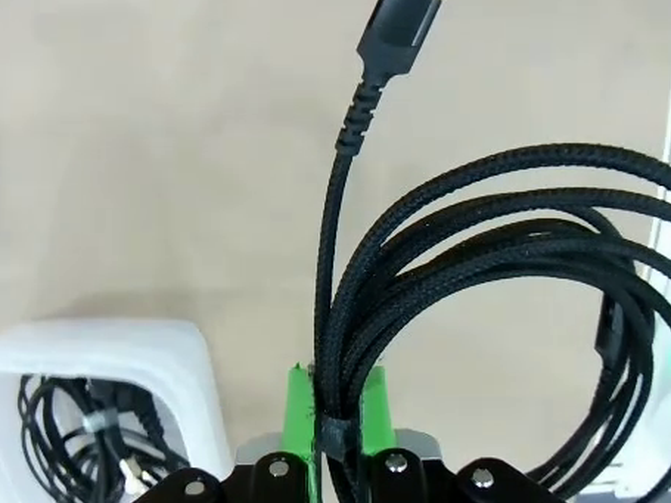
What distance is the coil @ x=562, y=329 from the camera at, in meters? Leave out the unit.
0.38
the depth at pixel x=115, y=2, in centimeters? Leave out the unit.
32
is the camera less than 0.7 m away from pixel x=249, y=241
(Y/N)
Y
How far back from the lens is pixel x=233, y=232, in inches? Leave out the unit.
14
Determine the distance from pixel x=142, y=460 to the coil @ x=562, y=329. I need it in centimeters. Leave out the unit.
33
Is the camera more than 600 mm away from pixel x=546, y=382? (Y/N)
N
